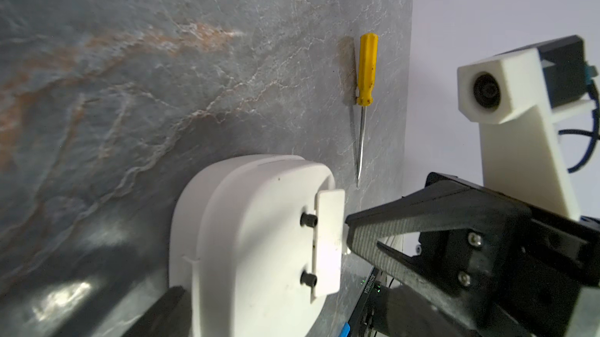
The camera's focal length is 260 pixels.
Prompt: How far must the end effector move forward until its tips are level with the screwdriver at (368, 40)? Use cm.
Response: Ignoring sideways offset, the screwdriver at (368, 40) is ahead of the fingertips along the gripper's axis by 21.6cm.

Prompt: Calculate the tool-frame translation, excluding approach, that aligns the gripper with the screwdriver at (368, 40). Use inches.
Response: The in-plane displacement from the gripper axis to the screwdriver at (368, 40) amounts to 3.3in right and 2.5in up.

